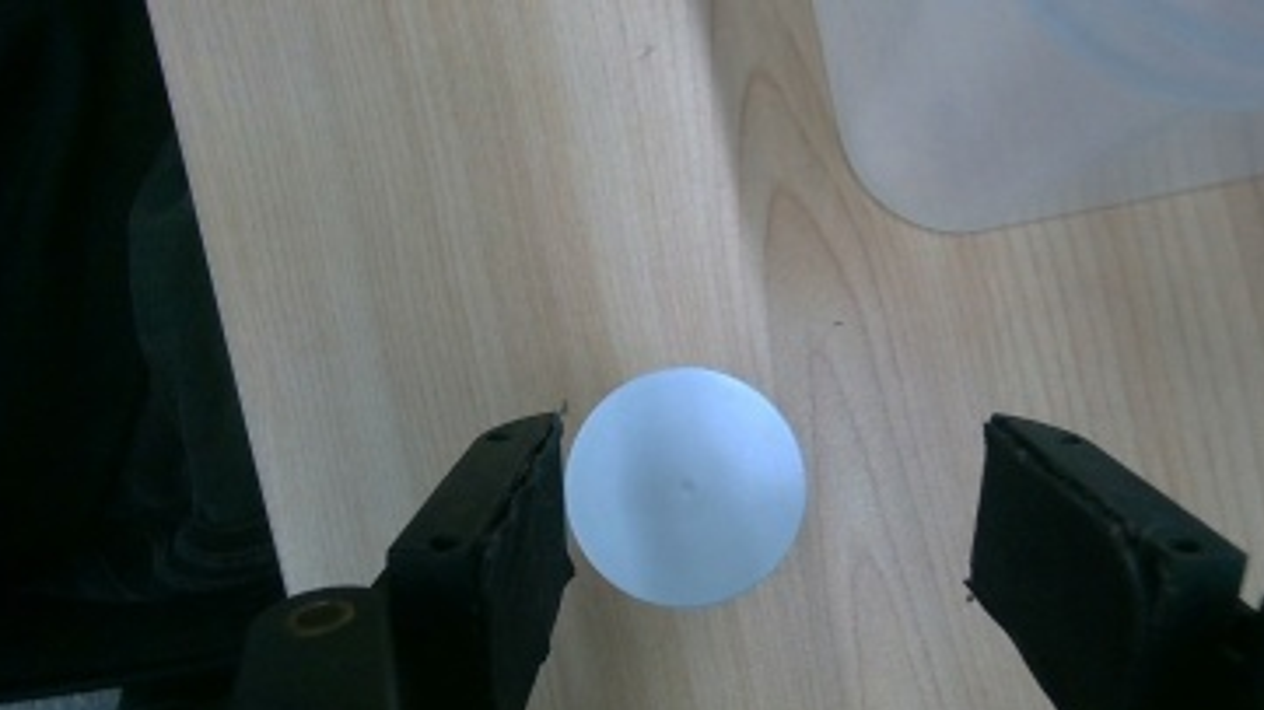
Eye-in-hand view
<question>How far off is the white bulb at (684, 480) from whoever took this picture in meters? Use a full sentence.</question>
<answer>Seen from the camera, the white bulb at (684, 480) lies at a depth of 0.126 m.</answer>
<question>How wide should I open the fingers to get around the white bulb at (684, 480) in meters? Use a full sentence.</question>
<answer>Measured across, the white bulb at (684, 480) comes to 0.039 m.</answer>
